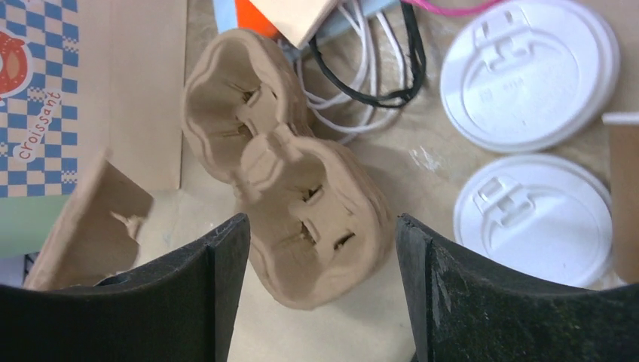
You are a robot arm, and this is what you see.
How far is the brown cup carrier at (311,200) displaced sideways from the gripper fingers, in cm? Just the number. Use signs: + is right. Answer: -0.9
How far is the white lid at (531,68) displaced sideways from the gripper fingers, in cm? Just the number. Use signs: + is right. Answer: +11.7
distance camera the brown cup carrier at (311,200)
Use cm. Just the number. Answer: 25.8
